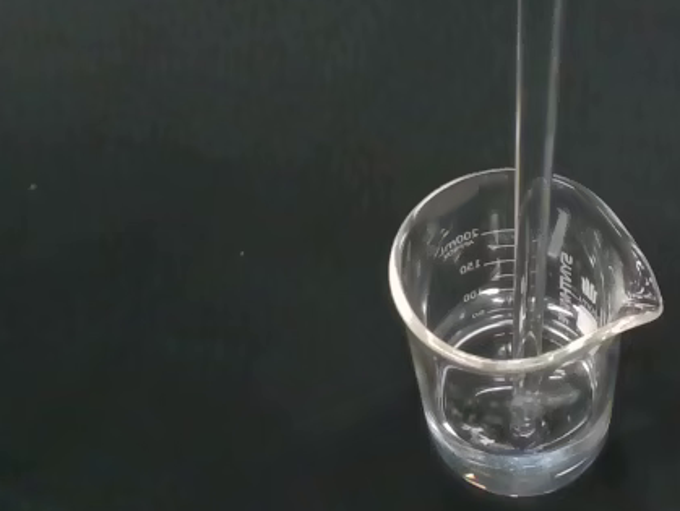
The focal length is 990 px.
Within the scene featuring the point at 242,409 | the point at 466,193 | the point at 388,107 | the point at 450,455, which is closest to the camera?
the point at 466,193

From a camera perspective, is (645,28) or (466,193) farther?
(645,28)

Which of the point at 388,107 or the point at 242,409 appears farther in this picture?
the point at 388,107

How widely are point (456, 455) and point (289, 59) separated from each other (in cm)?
22.6

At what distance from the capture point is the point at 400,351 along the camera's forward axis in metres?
0.372

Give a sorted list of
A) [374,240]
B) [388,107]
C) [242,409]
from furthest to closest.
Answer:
[388,107]
[374,240]
[242,409]

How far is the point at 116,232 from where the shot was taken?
42.6cm

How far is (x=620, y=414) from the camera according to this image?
34.4cm

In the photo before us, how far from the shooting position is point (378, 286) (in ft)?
1.279

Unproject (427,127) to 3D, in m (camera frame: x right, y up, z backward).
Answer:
(0.039, 0.057, -0.434)

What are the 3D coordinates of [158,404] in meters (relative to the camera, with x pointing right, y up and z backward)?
(-0.067, -0.056, -0.375)

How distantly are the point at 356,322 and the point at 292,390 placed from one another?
0.118 ft

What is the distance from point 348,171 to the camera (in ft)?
1.400

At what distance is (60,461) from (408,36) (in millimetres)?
244

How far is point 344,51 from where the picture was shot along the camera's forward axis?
0.470m

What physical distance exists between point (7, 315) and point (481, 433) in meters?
0.210

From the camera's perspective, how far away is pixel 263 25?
0.488 meters

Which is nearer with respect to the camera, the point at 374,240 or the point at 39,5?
the point at 374,240

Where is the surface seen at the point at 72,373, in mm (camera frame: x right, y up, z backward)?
(-102, -45, -389)

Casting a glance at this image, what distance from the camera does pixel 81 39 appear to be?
501 millimetres

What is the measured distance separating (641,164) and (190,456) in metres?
0.214

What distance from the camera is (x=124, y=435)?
37.0cm

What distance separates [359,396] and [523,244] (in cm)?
9.2
